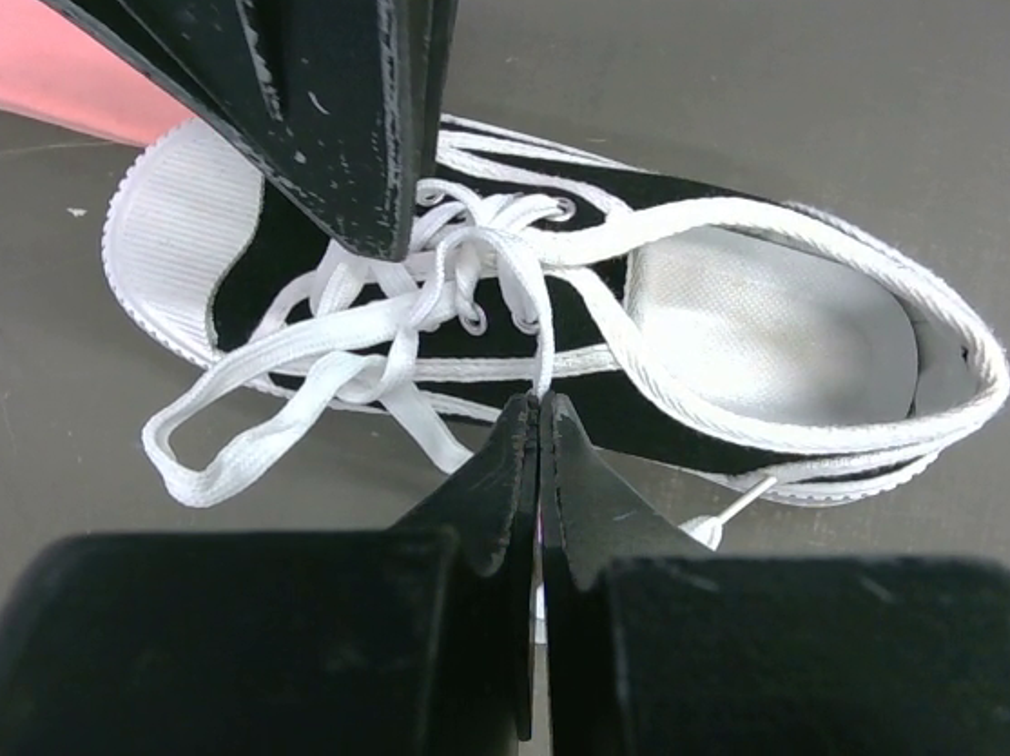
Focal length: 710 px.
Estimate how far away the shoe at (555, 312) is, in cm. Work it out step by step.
Real size ≈ 21.6 cm
Endpoints: (125, 311), (976, 313)
Apparent size = √((976 - 125)² + (313 - 311)²) = 851 px
Depth = focal length · real size / apparent size = 710 · 21.6 / 851 = 18.0 cm
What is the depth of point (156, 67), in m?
0.114
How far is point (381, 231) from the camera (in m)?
0.137
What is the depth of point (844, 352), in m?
0.194
